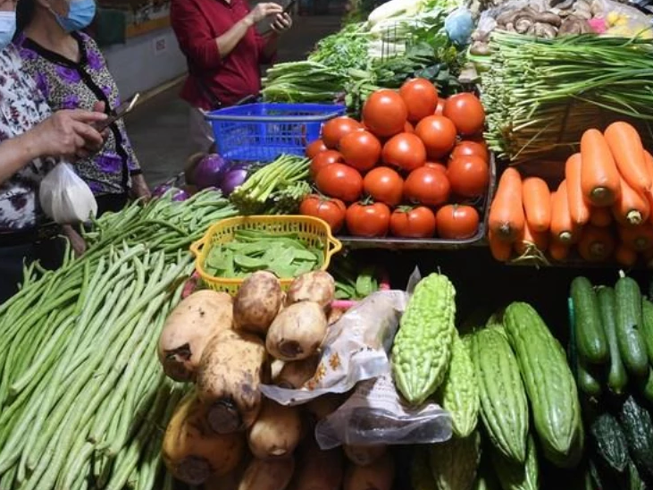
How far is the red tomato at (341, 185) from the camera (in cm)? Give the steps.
Opposite edges: (314, 181), (362, 181)
Actual size ~ 16.2 cm
Size in pixels = 362 - 314 = 48 px
Focal length ~ 720 px
Depth = focal length * actual size / size in pixels = 720 * 16.2 / 48 = 243.0 cm
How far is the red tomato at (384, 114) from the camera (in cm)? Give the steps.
Opposite edges: (385, 89), (385, 139)
Actual size ~ 17.3 cm
Size in pixels = 139 - 89 = 50 px
Depth = focal length * actual size / size in pixels = 720 * 17.3 / 50 = 249.1 cm
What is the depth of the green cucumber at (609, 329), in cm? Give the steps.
Opposite edges: (606, 286), (619, 394)
Actual size ~ 27.9 cm
Size in pixels = sqrt((619 - 606)**2 + (394 - 286)**2) = 109 px
Depth = focal length * actual size / size in pixels = 720 * 27.9 / 109 = 184.3 cm
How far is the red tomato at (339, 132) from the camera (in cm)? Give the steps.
Opposite edges: (325, 145), (357, 120)
Actual size ~ 14.7 cm
Size in pixels = sqrt((357 - 325)**2 + (145 - 120)**2) = 41 px
Depth = focal length * actual size / size in pixels = 720 * 14.7 / 41 = 258.1 cm
